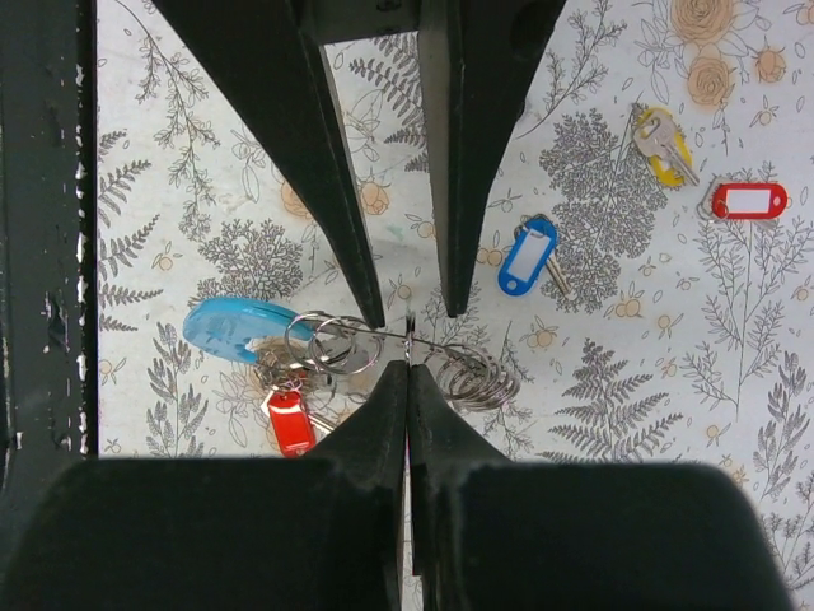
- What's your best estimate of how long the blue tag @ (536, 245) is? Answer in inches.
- Roughly 1.9in.
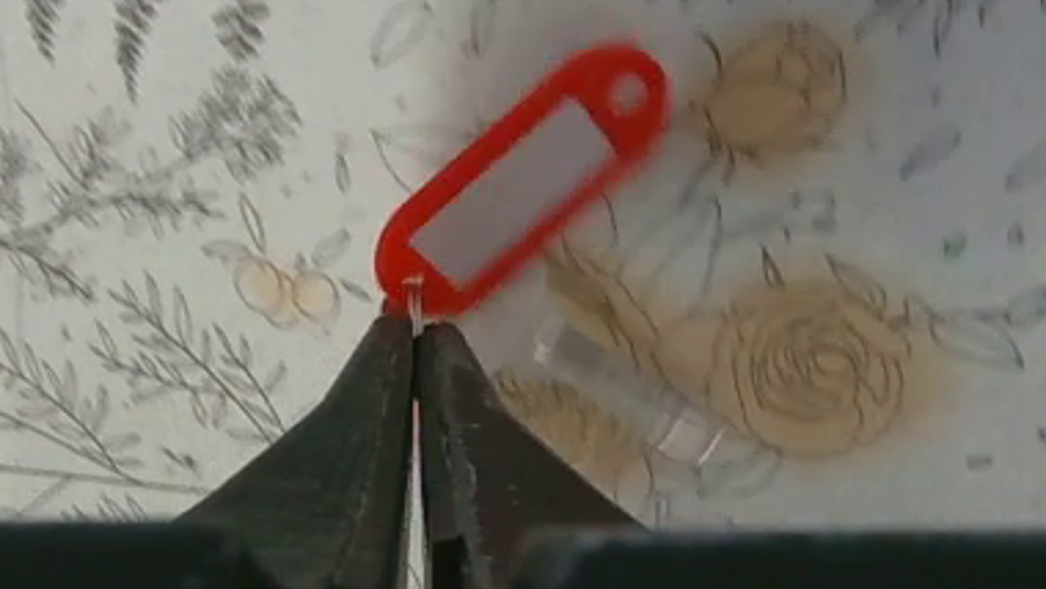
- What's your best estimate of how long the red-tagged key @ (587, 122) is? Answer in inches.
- Roughly 2.1in.
